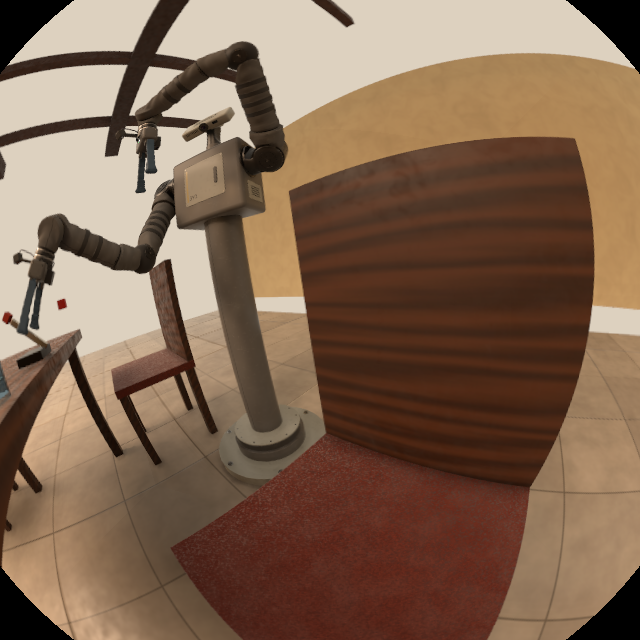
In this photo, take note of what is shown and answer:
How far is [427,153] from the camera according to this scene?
0.228 metres

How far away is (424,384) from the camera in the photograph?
1.062 feet

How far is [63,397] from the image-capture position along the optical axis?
1526mm

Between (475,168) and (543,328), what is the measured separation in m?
0.201

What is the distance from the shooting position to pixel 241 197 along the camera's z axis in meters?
0.683

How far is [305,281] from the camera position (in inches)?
16.39

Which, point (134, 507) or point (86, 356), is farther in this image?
point (86, 356)

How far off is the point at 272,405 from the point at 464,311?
88.6 cm

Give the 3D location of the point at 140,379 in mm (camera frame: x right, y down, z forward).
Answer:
(-829, 275, 887)

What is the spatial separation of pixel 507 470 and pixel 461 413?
5.75 inches

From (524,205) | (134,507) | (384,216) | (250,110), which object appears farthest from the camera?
(134,507)

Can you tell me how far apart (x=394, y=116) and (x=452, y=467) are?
15.566 ft

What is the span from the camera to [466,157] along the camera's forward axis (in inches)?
7.92

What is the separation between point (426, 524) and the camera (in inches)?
9.60

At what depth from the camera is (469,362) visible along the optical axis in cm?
27.2

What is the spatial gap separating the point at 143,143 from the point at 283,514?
0.944 metres

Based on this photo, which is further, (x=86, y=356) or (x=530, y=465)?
(x=86, y=356)

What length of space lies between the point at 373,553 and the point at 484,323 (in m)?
0.341

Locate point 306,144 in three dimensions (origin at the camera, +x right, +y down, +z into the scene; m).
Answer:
(-0.290, -3.769, 4.280)

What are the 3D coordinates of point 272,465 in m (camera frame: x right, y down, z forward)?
(-0.199, 0.608, 0.879)

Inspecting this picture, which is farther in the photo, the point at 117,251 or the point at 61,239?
the point at 117,251

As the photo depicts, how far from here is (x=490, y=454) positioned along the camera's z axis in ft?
0.888

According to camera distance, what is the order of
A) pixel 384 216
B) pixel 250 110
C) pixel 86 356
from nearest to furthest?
pixel 384 216 → pixel 250 110 → pixel 86 356
